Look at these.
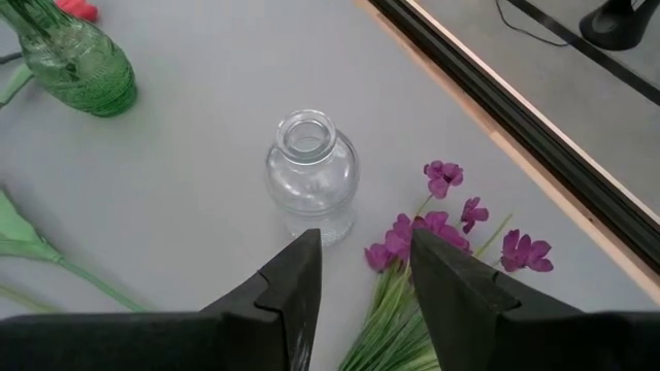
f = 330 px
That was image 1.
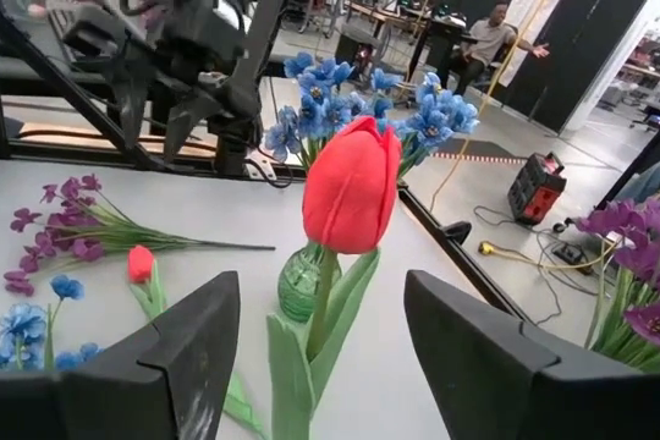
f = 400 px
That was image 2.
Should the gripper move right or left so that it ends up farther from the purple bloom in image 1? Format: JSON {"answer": "left"}
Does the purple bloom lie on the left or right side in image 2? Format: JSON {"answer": "right"}
